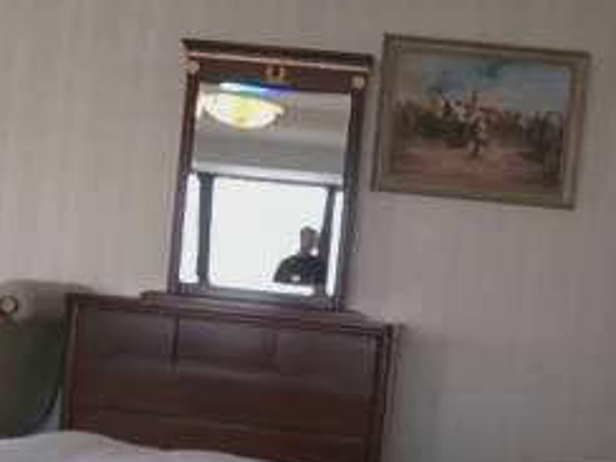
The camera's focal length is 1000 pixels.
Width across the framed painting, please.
0.77 m
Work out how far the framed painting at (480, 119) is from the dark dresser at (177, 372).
1.48 m
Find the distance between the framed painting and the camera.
3.81 m
